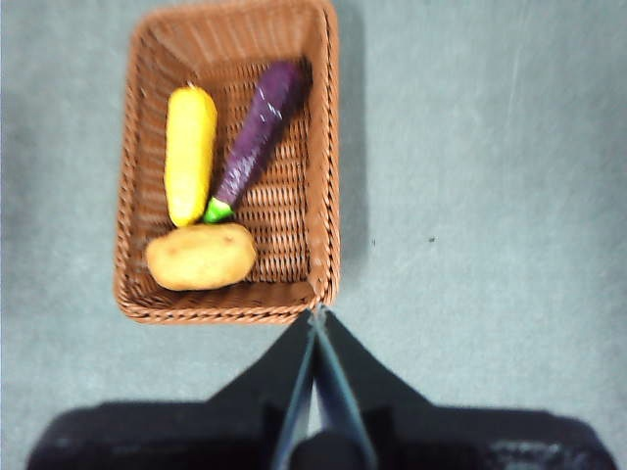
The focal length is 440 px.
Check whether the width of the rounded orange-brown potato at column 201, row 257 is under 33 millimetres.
No
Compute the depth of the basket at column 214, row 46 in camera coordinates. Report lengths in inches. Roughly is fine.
It's 17 inches away.
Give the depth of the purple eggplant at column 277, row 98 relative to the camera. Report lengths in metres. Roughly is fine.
Approximately 0.39 metres.
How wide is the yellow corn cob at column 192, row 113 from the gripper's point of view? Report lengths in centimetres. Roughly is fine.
Somewhere near 4 centimetres.
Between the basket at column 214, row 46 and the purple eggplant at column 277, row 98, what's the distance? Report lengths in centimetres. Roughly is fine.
About 10 centimetres.
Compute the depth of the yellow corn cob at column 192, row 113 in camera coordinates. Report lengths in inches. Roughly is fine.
16 inches from the camera.
